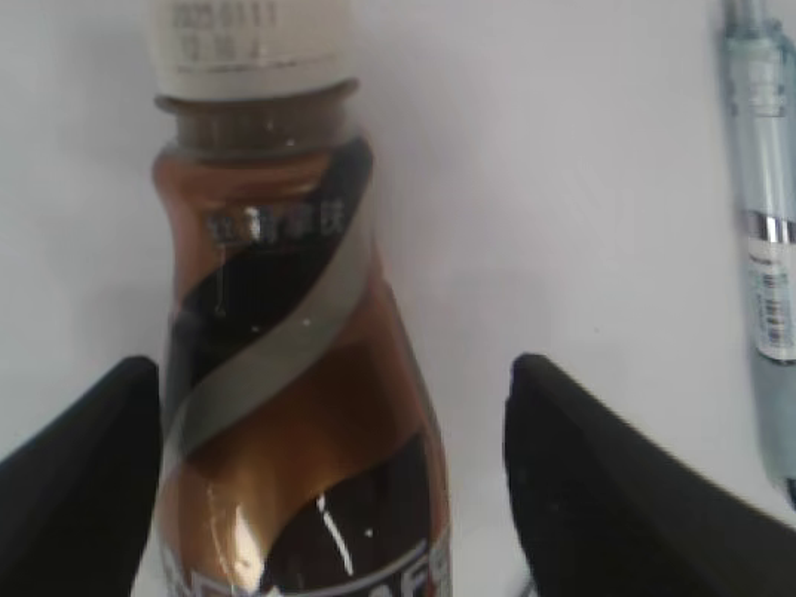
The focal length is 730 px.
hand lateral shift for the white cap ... Left 0.5 in.
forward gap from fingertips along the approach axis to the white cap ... 0.5 in.
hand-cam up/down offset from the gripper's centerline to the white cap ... Up 2.3 in.
